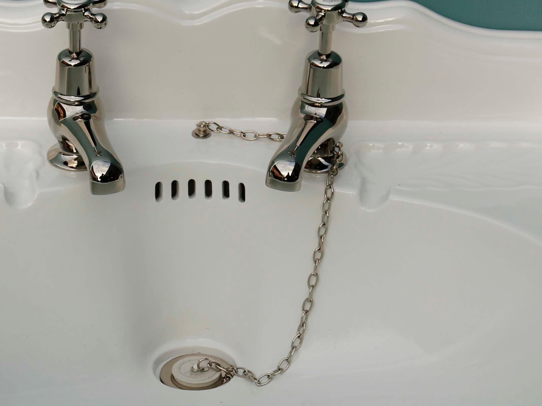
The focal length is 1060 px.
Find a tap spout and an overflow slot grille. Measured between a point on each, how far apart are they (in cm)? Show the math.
Tap spout: pixel (84, 142), depth ≈ 57.3 cm
Overflow slot grille: pixel (200, 191), depth ≈ 61.2 cm
Offset across the image ≈ 6.7 cm
Depth offset = 61.2 - 57.3 = 3.9 cm
Straight-line distance = √(offset across the image² + depth offset²) = √(6.7² + 3.9²) = 7.8 cm
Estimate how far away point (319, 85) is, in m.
0.575
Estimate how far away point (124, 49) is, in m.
0.613
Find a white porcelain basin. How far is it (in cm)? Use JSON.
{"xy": [79, 301], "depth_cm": 60.1}
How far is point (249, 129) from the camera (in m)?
0.632
